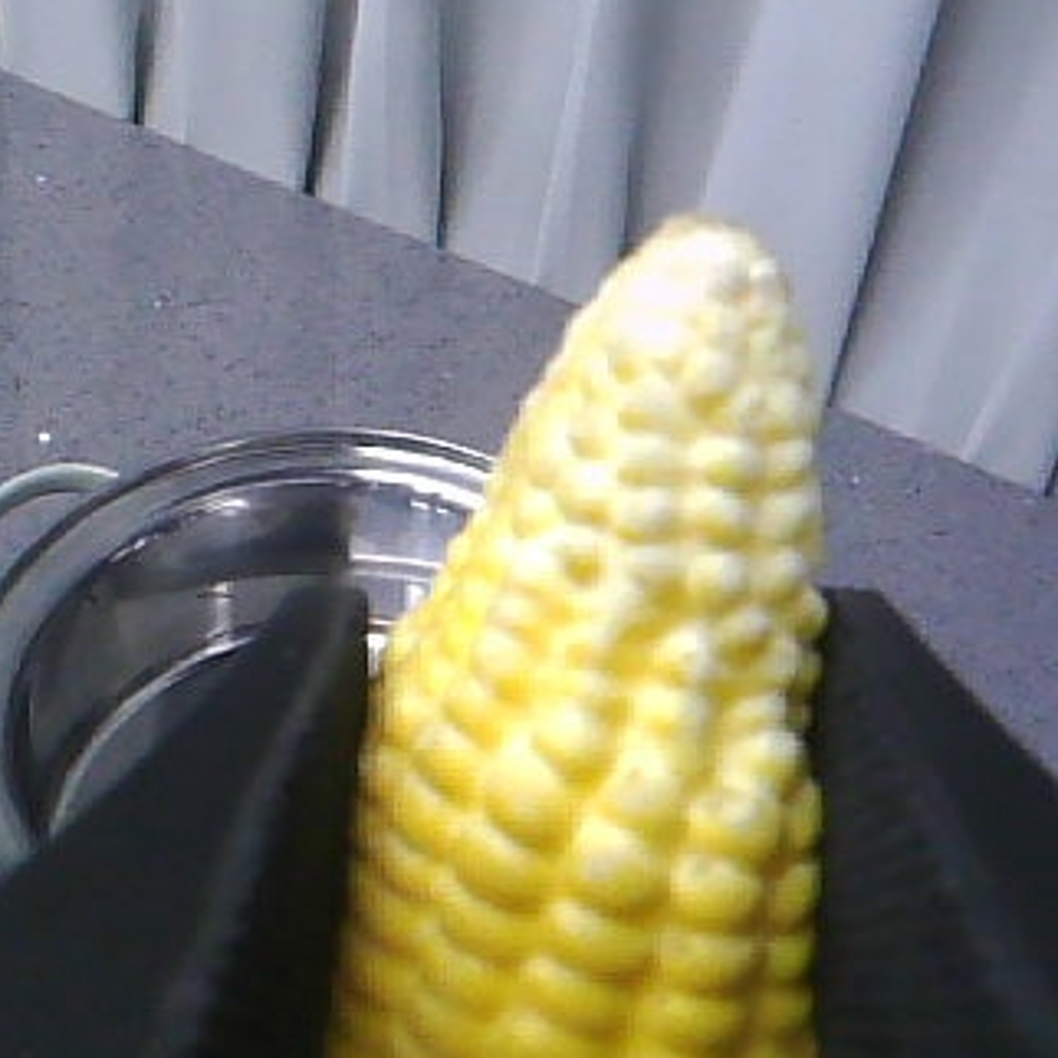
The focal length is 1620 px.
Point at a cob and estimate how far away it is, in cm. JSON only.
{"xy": [586, 796], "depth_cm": 10.0}
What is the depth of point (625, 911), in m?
0.098
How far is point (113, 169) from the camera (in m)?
0.986
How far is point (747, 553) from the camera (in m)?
0.106
